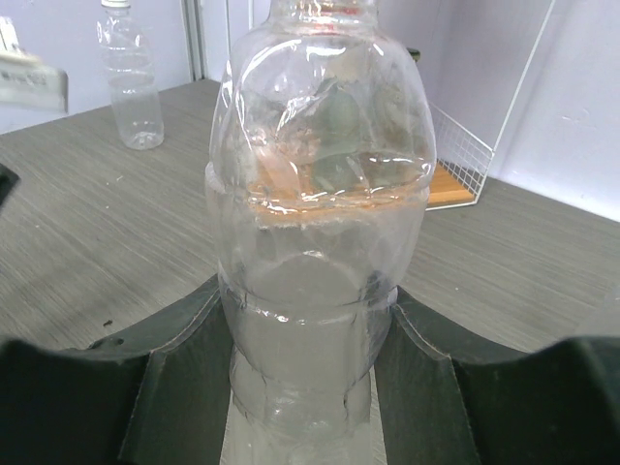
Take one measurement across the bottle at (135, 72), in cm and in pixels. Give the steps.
True size: about 6.0 cm
Edges: (108, 78), (153, 69)
Size in the image = sqrt((153 - 108)^2 + (78 - 69)^2) = 46 px
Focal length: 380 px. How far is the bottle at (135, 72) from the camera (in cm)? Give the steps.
Depth = focal length * true size / size in the image = 380 * 6.0 / 46 = 49.6 cm
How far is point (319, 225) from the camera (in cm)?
8.7
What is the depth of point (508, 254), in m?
0.435
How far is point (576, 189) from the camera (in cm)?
54.4
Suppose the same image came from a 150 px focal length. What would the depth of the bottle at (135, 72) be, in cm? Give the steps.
Depth = focal length * true size / size in the image = 150 * 6.0 / 46 = 19.6 cm
